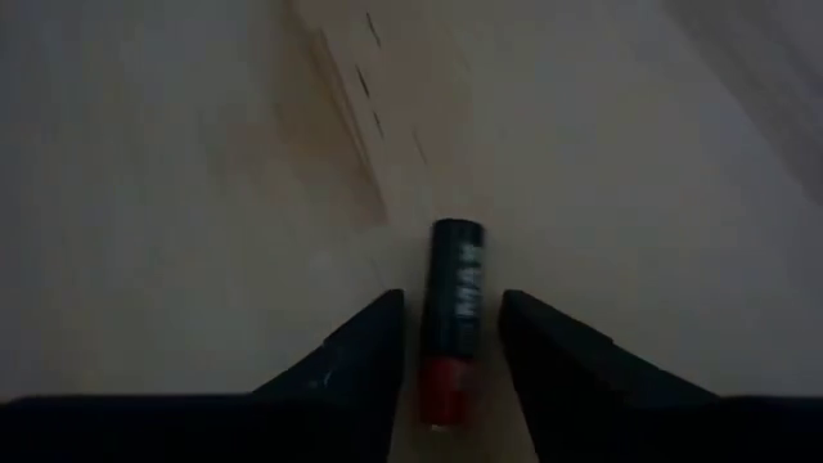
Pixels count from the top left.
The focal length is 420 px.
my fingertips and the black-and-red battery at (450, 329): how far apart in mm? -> 12 millimeters
